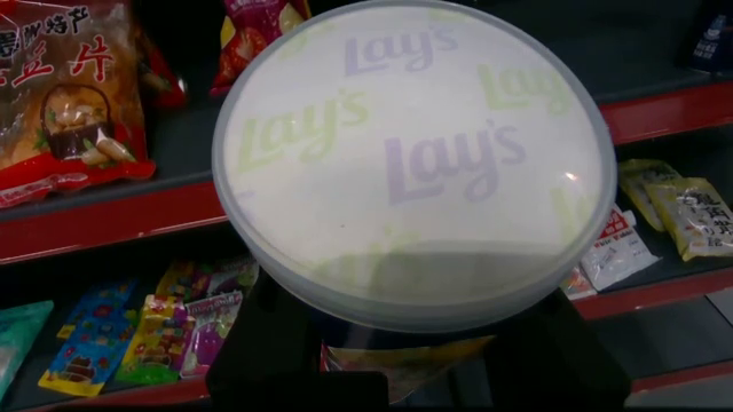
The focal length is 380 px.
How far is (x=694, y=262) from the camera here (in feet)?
2.272

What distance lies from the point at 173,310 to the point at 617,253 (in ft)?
2.780

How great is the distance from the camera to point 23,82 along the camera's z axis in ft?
1.211

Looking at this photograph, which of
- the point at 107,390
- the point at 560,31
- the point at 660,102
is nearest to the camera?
the point at 660,102

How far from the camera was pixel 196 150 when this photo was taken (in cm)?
38.3

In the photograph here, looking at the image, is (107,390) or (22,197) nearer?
(22,197)

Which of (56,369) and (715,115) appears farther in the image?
(56,369)

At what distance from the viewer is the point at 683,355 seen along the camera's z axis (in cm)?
96.0

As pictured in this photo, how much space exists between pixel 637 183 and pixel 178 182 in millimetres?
881

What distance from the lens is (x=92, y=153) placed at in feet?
1.155

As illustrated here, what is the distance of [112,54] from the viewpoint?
38.1 centimetres

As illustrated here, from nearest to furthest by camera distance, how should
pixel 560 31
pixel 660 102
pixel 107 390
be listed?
pixel 660 102 < pixel 560 31 < pixel 107 390

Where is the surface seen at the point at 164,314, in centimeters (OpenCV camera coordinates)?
(-38.9, 19.6, 72.0)

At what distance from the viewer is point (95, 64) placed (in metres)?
0.370

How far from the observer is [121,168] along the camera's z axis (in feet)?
1.168

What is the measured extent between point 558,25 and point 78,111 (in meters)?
0.561

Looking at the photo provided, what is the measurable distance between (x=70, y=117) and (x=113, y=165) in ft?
0.202

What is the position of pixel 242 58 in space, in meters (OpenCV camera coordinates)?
(-0.148, -0.185, 0.447)

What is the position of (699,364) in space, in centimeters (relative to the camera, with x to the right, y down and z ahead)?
(84.2, 38.2, 94.3)

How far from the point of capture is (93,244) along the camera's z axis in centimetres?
35.8

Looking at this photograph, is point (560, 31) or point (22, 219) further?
point (560, 31)

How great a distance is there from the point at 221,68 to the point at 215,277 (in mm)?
465

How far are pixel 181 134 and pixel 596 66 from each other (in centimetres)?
45.7
